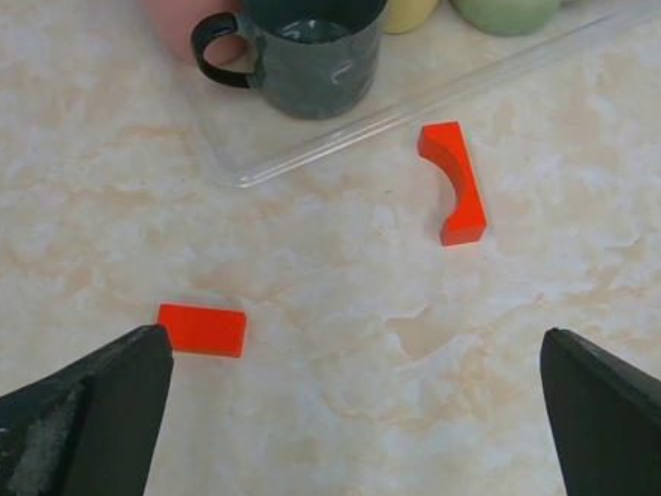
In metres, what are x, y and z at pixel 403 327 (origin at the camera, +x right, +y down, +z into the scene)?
(0.045, 0.048, 0.391)

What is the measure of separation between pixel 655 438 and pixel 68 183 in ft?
1.348

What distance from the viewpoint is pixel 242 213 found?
16.56 inches

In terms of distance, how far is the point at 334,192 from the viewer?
42.6cm

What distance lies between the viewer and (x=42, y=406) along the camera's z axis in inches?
3.73

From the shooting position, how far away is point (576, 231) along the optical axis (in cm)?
41.4

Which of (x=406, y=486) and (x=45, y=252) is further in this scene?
(x=45, y=252)

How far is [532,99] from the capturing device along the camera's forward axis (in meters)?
0.455

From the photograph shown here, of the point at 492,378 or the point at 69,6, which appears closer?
the point at 492,378

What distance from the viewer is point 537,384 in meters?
0.376

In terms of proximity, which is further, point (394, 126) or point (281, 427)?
point (394, 126)

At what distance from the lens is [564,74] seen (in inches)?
18.23

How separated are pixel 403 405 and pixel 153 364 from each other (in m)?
0.256

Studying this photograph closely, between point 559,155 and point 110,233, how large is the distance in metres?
0.302

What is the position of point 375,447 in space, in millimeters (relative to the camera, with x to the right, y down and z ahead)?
(26, 113, 363)

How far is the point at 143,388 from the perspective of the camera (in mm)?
131

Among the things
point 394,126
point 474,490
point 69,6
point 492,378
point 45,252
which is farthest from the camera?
point 69,6

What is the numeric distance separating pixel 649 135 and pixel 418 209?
0.173 meters

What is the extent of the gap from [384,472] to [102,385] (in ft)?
0.905

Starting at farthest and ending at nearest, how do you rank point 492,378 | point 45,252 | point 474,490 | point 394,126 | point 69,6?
point 69,6, point 394,126, point 45,252, point 492,378, point 474,490

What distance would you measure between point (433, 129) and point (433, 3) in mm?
104

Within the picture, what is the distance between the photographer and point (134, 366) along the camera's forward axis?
12.6 centimetres

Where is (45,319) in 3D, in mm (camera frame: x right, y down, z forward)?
(-172, 44, 394)
